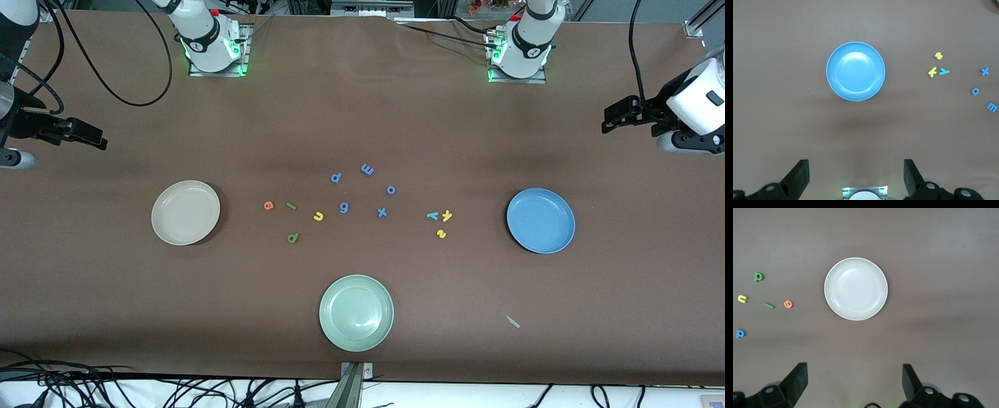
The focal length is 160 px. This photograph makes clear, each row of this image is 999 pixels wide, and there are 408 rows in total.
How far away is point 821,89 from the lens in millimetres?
579

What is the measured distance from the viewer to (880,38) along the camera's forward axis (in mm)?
539

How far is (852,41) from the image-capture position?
1.770 feet

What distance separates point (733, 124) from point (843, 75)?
46.6 cm

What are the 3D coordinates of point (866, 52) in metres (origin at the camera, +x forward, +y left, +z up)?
(0.542, 0.004, 0.165)

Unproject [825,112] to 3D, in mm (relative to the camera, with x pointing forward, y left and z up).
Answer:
(602, 155, -39)

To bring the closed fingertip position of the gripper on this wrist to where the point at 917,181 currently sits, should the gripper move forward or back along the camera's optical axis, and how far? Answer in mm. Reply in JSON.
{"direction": "back", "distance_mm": 50}

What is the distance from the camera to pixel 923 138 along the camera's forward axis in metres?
0.64

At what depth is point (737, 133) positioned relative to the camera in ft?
2.02

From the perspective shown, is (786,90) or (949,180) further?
(949,180)

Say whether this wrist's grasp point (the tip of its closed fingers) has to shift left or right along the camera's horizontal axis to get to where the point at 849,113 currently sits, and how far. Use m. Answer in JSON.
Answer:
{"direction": "left", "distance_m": 0.054}

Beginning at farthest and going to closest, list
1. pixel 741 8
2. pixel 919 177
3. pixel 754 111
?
1. pixel 754 111
2. pixel 741 8
3. pixel 919 177

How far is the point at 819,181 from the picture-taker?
26.86 inches

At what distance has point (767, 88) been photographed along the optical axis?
1.885ft

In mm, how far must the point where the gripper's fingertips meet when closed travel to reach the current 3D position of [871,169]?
554

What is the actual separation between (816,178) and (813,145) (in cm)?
15.9

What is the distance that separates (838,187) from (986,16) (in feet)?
2.78

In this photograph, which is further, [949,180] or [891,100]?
[949,180]

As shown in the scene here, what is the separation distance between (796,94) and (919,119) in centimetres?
46.4

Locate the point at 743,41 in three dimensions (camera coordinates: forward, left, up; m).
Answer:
(0.532, 0.413, 0.202)

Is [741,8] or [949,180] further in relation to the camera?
[949,180]

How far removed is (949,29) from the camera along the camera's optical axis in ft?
1.75

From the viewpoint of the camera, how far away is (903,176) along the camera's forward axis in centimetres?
68.3

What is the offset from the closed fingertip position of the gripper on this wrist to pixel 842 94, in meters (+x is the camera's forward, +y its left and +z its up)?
(0.404, 0.077, 0.090)

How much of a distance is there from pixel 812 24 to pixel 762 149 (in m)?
0.51

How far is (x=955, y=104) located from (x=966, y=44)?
0.708ft

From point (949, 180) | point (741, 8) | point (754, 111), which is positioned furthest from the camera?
point (949, 180)
